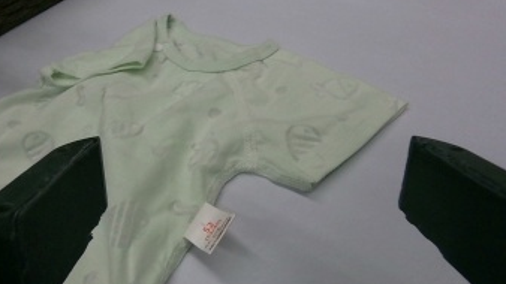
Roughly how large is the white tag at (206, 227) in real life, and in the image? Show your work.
Real size: about 2.0 cm
Edge pixels: (197, 245), (218, 209)
Size in pixels = sqrt((218 - 197)^2 + (245 - 209)^2) = 42 px
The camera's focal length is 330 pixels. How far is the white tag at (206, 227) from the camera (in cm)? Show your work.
Depth = focal length * real size / size in pixels = 330 * 2.0 / 42 = 15.7 cm
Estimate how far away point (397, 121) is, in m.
0.190
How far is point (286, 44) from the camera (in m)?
0.260
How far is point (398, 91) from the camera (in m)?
0.206
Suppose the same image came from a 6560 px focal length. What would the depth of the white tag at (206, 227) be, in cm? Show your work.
Depth = focal length * real size / size in pixels = 6560 * 2.0 / 42 = 312.4 cm
